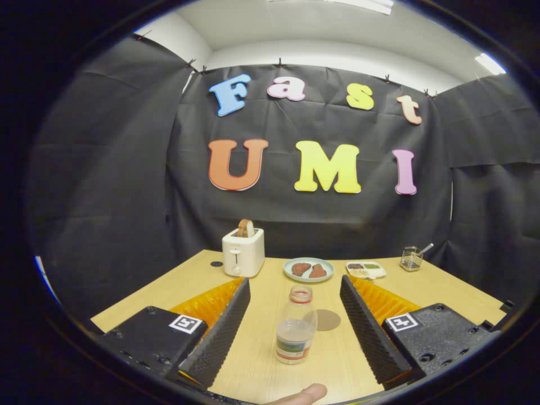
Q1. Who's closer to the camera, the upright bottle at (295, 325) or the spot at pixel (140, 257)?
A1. upright bottle at (295, 325)

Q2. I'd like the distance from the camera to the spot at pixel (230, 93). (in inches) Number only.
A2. 37.9

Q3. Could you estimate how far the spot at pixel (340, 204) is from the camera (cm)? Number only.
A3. 87.0

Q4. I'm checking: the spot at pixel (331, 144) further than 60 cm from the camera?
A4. yes

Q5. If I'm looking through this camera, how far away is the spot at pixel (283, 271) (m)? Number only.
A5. 0.666

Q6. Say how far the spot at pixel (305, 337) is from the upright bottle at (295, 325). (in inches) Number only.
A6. 1.3

